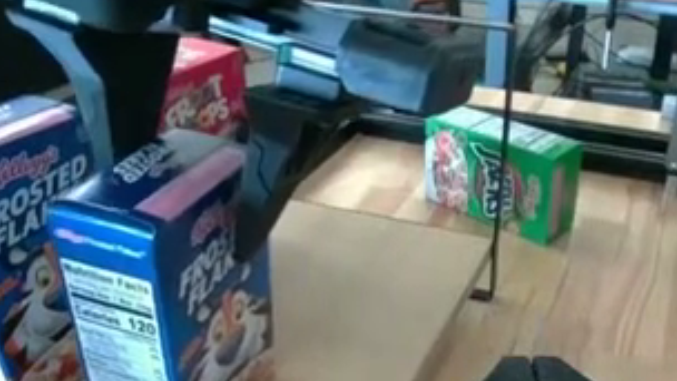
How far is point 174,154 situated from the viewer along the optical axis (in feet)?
0.970

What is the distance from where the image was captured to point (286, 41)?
0.807ft

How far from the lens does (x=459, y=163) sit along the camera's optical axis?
565mm

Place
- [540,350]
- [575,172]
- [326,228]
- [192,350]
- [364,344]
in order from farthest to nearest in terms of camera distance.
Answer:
[575,172]
[326,228]
[540,350]
[364,344]
[192,350]

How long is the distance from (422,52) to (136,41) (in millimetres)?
121

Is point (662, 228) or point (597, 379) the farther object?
point (662, 228)

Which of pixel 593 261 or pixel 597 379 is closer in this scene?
pixel 597 379

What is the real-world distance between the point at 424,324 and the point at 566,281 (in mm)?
152

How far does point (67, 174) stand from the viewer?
333 mm

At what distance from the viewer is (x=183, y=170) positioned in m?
0.285

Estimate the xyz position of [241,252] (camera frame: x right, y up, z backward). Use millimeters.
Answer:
(-37, -25, -298)

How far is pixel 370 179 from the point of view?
64.4 centimetres

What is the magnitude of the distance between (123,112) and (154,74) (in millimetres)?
20

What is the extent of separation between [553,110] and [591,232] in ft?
0.826

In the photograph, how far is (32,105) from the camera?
335 mm

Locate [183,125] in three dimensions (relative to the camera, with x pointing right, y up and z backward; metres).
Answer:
(-0.077, 0.032, -0.399)

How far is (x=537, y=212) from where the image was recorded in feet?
1.721
